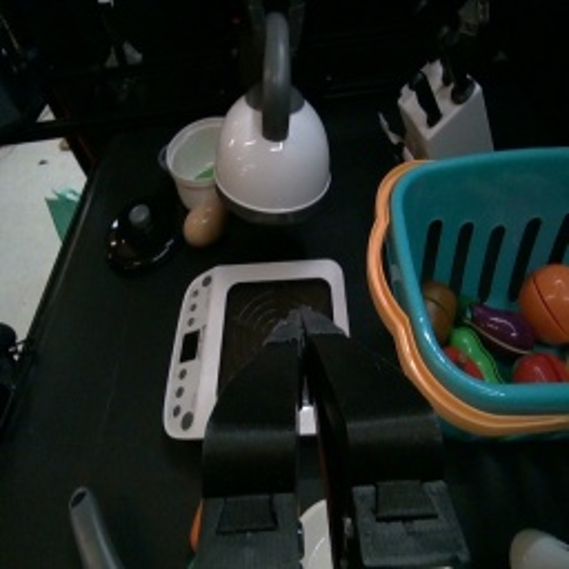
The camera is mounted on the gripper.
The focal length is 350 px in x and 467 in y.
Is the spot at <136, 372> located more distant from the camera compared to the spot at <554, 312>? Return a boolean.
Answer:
True
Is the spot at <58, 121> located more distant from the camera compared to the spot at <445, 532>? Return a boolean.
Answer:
True
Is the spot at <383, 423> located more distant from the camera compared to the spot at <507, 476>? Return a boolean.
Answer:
False
